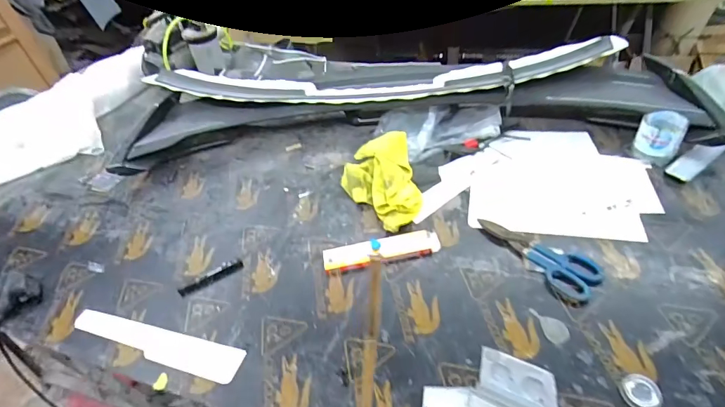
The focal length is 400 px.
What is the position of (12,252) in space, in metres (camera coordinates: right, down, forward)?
(-0.808, 0.114, 0.964)

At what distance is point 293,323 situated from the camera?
0.756m

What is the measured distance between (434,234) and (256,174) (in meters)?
0.521

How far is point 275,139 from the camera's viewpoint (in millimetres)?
1190

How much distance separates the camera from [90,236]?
987 mm

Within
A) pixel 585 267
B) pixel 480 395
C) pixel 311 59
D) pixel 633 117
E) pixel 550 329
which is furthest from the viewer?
pixel 311 59

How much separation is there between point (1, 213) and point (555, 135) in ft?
4.784

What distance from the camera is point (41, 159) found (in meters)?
1.228

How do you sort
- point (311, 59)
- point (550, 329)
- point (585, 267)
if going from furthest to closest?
point (311, 59) → point (585, 267) → point (550, 329)

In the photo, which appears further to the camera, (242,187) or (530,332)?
(242,187)

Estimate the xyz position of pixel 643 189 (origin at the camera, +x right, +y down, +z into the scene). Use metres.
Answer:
(0.628, -0.031, 0.884)

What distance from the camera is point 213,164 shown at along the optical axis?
1144 millimetres

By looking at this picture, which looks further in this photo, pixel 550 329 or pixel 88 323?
pixel 88 323

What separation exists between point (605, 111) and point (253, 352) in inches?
39.98

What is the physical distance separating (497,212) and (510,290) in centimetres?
20.1

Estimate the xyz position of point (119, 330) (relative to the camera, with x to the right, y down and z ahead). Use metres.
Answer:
(-0.463, 0.241, 0.791)

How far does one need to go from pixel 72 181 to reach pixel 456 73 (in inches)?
44.21

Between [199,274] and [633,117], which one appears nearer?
[199,274]

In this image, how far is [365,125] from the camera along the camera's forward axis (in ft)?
3.888

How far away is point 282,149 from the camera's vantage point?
116.4cm

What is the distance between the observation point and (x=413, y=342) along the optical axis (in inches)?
27.67

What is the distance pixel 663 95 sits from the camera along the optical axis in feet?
3.354

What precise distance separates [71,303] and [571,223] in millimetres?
1047
